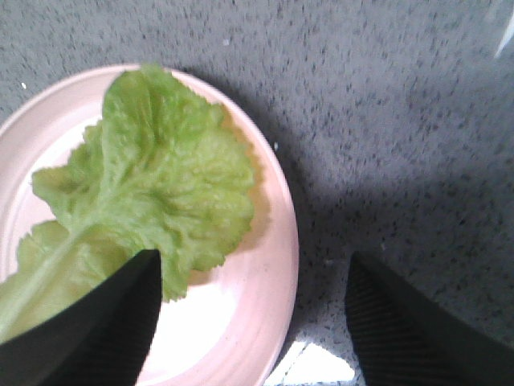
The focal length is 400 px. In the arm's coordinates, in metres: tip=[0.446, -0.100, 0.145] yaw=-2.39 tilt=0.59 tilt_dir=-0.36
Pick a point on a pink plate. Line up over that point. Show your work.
Pink plate: pixel (220, 337)
Spot straight below the gripper: (292, 269)
Gap right in the picture: about -0.038 m
Gap up in the picture: about -0.033 m
Picture right, in the arm's axes = (cos(yaw), sin(yaw)) = (cos(-2.39), sin(-2.39)) = (-0.731, -0.683)
Picture up, in the arm's axes = (-sin(yaw), cos(yaw)) = (0.683, -0.731)
Move = gap right * picture right + gap up * picture up = -0.038 * (-0.731, -0.683) + (-0.033) * (0.683, -0.731) = (0.005, 0.050) m
Goal = tip + move = (0.446, -0.100) + (0.005, 0.050) = (0.451, -0.050) m
Distance to move = sqrt(0.005^2 + 0.050^2) = 0.050 m
Lined up before moving (within 0.02 m)? 0.050 >= 0.02, so no
